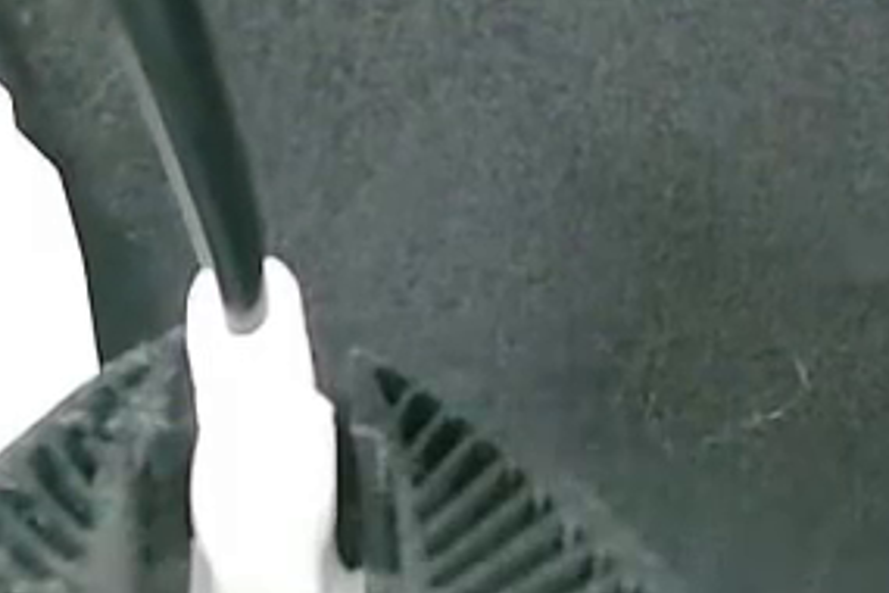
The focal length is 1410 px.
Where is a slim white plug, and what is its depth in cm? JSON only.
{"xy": [263, 557], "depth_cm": 12.0}
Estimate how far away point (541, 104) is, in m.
0.190
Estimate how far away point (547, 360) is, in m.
0.183
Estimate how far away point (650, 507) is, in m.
0.179
